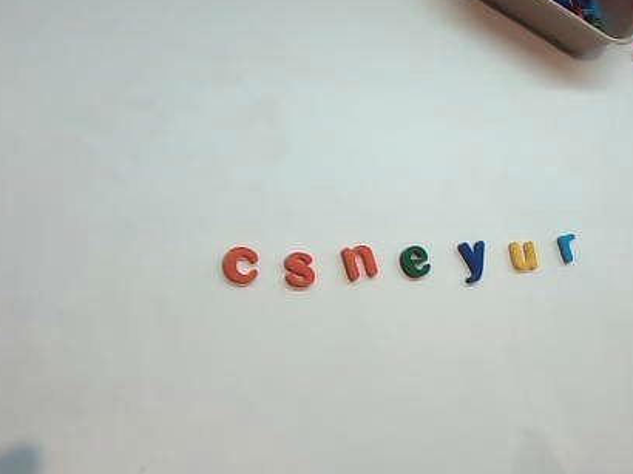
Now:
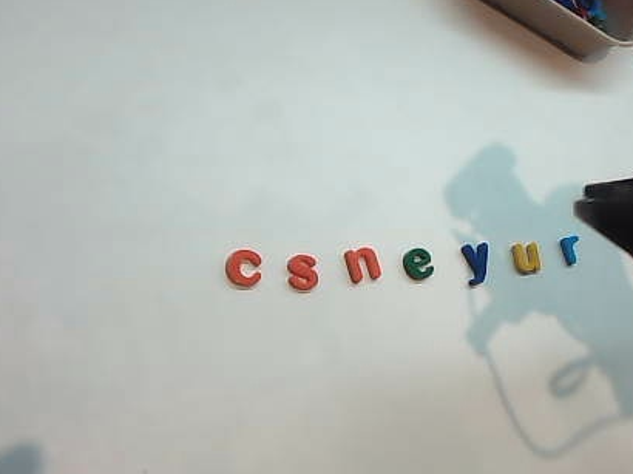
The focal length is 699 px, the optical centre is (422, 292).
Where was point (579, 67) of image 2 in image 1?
[576, 65]
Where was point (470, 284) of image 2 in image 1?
[467, 282]
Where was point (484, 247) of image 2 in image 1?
[480, 245]
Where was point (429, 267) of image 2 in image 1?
[426, 265]
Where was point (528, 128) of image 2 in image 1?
[525, 127]
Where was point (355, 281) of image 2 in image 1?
[352, 279]
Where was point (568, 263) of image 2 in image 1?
[565, 261]
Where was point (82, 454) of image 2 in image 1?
[79, 453]
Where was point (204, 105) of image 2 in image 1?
[201, 104]
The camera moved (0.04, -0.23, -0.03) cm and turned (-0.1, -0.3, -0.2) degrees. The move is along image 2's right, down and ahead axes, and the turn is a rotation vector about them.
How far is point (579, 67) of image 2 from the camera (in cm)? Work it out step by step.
In image 1: (576, 65)
Lens distortion: small
With the camera's turn undone = (576, 65) rotated by (0.1, 0.3, 0.2) degrees = (581, 64)
Parallax in y = 64 − 67 = -3 px, too small to triangulate
Depth ≈ 65.9 cm
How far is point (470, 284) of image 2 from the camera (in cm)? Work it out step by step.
In image 1: (467, 282)
Lens distortion: small
With the camera's turn undone = (467, 282) rotated by (0.1, 0.3, 0.2) degrees = (471, 281)
Parallax in y = 281 − 284 = -3 px, too small to triangulate
Depth ≈ 54.1 cm
